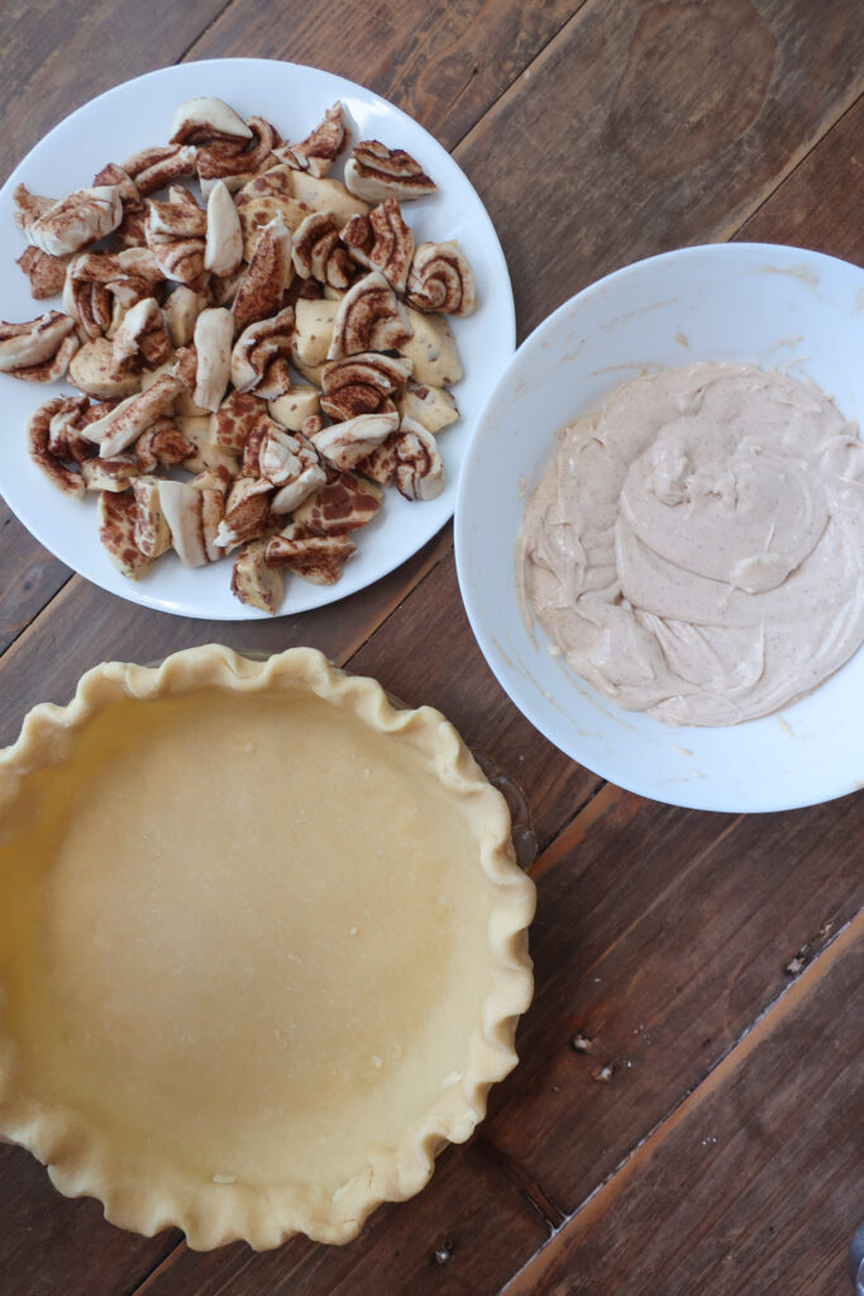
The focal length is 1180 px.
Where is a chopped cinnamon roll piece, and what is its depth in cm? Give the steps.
Position in the image: (265, 276)
Endpoints: (240, 332), (283, 223)
Size in pixels = √((283 − 240)² + (332 − 223)²) = 117 px
Physical size ≈ 5.0 cm
Depth = focal length × physical size ÷ size in pixels = 1180 × 5.0 ÷ 117 = 50.4 cm
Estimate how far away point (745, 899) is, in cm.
52.8
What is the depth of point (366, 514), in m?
0.513
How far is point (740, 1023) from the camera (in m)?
0.529
